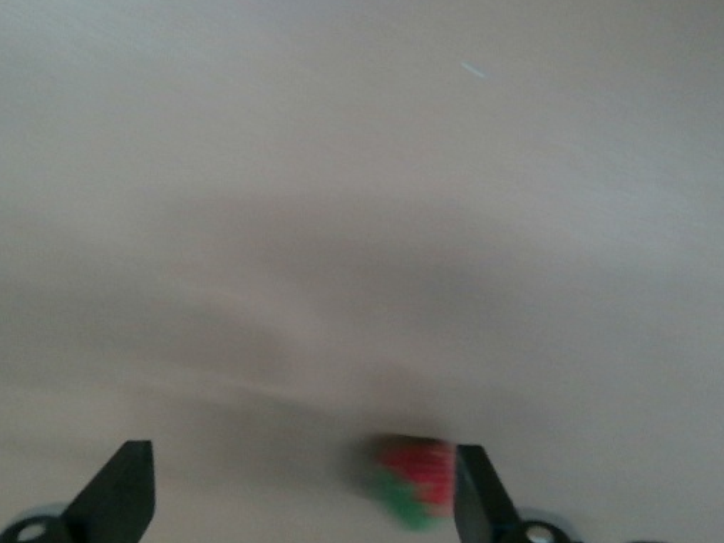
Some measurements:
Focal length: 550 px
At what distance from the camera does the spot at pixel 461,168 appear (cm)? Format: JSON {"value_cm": 21.0}
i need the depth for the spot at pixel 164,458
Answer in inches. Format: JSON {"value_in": 8.8}
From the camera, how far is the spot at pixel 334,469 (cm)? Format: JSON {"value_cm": 23.4}
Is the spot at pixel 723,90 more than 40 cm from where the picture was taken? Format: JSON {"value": false}
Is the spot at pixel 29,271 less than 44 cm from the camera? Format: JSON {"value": true}
